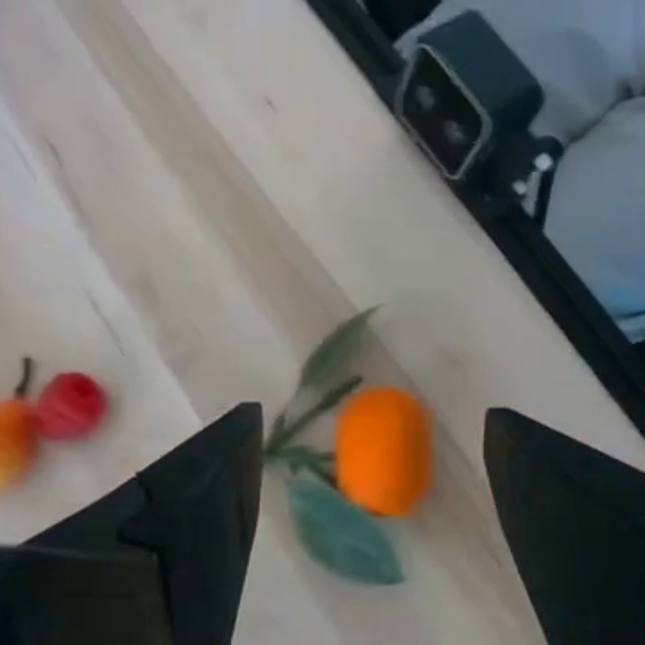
### Should the gripper go up or down in the onboard camera view so it's aimed squarely at the orange berry at [382, 439]? Tell me briefly.
Camera frame says down.

### Distance of the red berry at [72, 402] from the gripper fingertips? Tell me briefly.
That's about 14.1 cm.

### Sideways move to line up with the orange berry at [382, 439], please. Tell me briefly.
Maybe 0.9 cm right.

